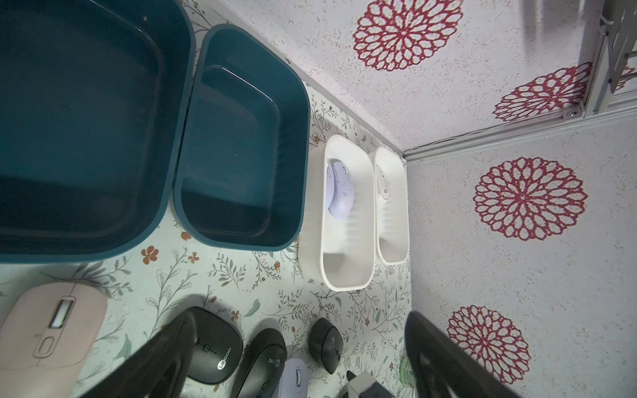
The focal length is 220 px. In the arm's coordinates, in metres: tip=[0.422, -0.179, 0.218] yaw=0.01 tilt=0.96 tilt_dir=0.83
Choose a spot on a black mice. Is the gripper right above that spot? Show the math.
Black mice: at (217, 351)
Spot straight below the gripper: (168, 271)
Offset right in the image ≈ -0.029 m (measured parallel to the ground, though from here the point appears right of the landing spot)
Offset up in the image ≈ -0.007 m
Image right, in the arm's axes = (cos(yaw), sin(yaw)) = (cos(0.01), sin(0.01)) = (1.000, 0.010)
Image up, in the arm's axes = (-sin(yaw), cos(yaw)) = (-0.010, 1.000)
Move = offset right × image right + offset up × image up = -0.029 × (1.000, 0.010) + (-0.007) × (-0.010, 1.000) = (-0.029, -0.007) m
Goal = tip + move = (0.422, -0.179) + (-0.029, -0.007) = (0.393, -0.186) m
Length of the move = √((-0.029)² + (-0.007)²) = 0.030 m
Lined up (within 0.02 m)? 0.030 ≥ 0.02, so no
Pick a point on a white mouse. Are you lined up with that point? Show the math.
White mouse: at (51, 324)
Spot straight below the gripper: (168, 271)
Offset right in the image ≈ -0.083 m
Offset up in the image ≈ -0.025 m
Image right, in the arm's axes = (cos(yaw), sin(yaw)) = (cos(0.01), sin(0.01)) = (1.000, 0.010)
Image up, in the arm's axes = (-sin(yaw), cos(yaw)) = (-0.010, 1.000)
Move = offset right × image right + offset up × image up = -0.083 × (1.000, 0.010) + (-0.025) × (-0.010, 1.000) = (-0.083, -0.026) m
Goal = tip + move = (0.422, -0.179) + (-0.083, -0.026) = (0.339, -0.205) m
Length of the move = √((-0.083)² + (-0.026)²) = 0.087 m
Lined up (within 0.02 m)? 0.087 ≥ 0.02, so no
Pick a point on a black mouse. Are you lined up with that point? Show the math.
Black mouse: at (323, 340)
Spot straight below the gripper: (168, 271)
Offset right in the image ≈ 0.227 m
Offset up in the image ≈ -0.121 m
Image right, in the arm's axes = (cos(yaw), sin(yaw)) = (cos(0.01), sin(0.01)) = (1.000, 0.010)
Image up, in the arm's axes = (-sin(yaw), cos(yaw)) = (-0.010, 1.000)
Move = offset right × image right + offset up × image up = 0.227 × (1.000, 0.010) + (-0.121) × (-0.010, 1.000) = (0.228, -0.119) m
Goal = tip + move = (0.422, -0.179) + (0.228, -0.119) = (0.650, -0.298) m
Length of the move = √(0.228² + (-0.119)²) = 0.257 m
Lined up (within 0.02 m)? 0.257 ≥ 0.02, so no
